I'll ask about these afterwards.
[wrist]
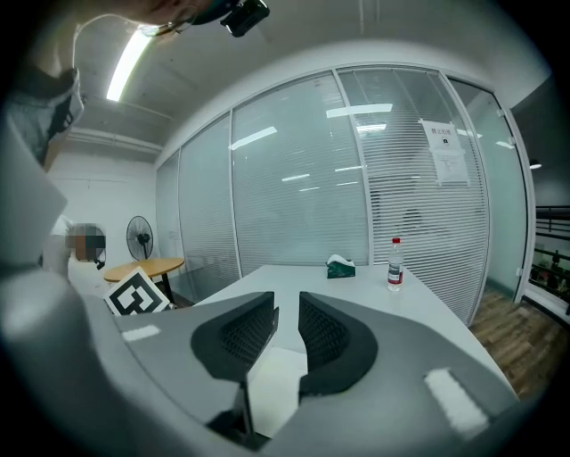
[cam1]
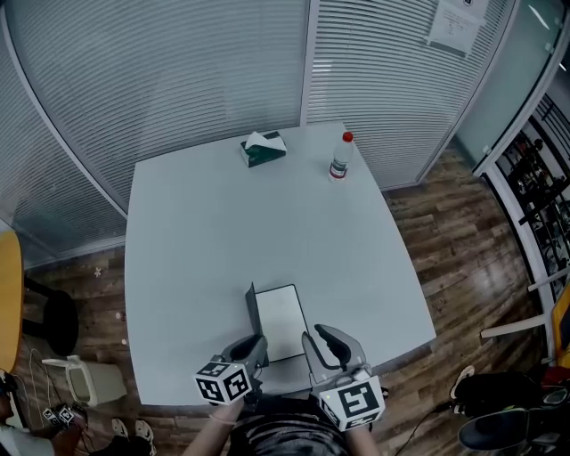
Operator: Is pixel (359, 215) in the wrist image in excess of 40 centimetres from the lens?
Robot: Yes
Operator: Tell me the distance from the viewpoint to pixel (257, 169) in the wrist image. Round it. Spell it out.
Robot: One hundred five centimetres
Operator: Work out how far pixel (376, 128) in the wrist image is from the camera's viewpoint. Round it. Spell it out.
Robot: Sixty-nine centimetres
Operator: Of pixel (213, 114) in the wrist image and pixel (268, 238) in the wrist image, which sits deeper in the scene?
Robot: Pixel (213, 114) in the wrist image
